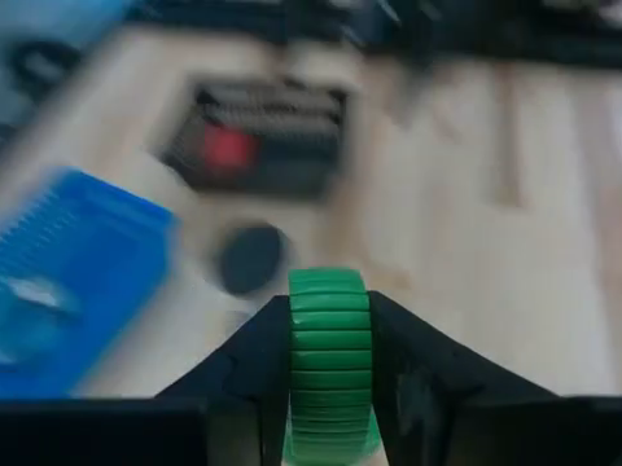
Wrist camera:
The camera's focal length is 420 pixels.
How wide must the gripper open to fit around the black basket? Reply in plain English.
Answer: It measures about 0.152 metres.
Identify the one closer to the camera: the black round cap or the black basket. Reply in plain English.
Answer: The closer one is the black round cap.
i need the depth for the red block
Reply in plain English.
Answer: Roughly 0.388 metres from the viewpoint.
